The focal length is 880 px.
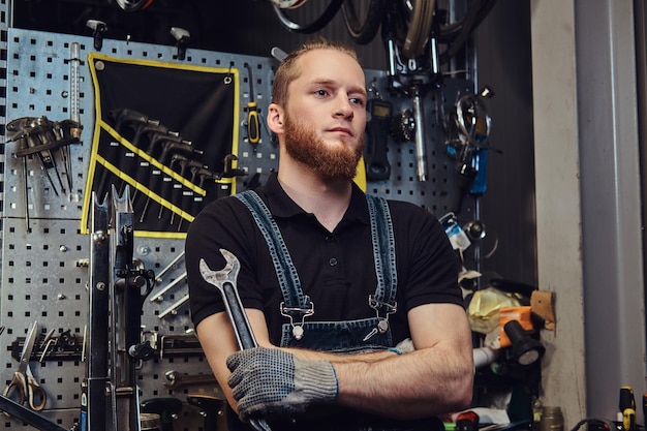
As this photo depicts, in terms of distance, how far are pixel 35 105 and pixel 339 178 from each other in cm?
155

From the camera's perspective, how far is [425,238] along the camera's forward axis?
2.15 meters

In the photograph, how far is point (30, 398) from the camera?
3088 millimetres

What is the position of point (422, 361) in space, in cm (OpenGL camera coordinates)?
(21, -31, -188)

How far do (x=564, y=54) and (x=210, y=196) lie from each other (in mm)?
1437

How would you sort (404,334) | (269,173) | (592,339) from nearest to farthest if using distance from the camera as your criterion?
(404,334)
(592,339)
(269,173)

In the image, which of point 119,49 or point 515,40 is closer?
point 119,49

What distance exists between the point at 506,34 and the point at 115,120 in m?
1.87

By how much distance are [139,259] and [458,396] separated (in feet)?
5.68

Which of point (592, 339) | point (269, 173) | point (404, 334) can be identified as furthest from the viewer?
point (269, 173)

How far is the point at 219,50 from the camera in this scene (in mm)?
4469

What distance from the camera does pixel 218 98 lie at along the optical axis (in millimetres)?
3547

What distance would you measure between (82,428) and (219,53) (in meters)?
1.67

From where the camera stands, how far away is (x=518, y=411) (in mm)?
3410

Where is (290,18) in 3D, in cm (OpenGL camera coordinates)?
(-16, 99, -443)

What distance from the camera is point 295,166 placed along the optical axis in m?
2.26

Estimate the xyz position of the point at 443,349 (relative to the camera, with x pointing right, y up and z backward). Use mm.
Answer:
(265, -296, -1948)

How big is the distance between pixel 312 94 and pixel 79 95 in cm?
140

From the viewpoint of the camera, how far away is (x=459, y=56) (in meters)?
4.09

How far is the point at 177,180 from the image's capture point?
3432mm

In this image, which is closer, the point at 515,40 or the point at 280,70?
the point at 280,70

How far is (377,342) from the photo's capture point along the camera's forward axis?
2.05 metres

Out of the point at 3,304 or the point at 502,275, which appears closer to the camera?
the point at 3,304
